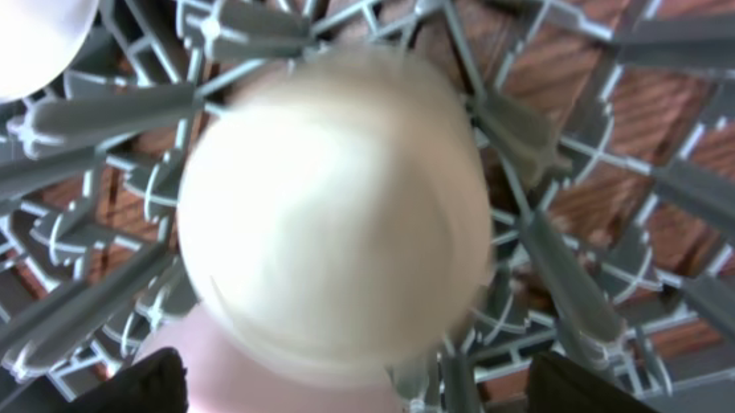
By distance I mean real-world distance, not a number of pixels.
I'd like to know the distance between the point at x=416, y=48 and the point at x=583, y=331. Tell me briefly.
0.11 m
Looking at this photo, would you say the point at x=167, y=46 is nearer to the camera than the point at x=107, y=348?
Yes.
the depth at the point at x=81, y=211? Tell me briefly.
Approximately 0.18 m.
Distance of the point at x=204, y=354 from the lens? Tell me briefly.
0.14 m.
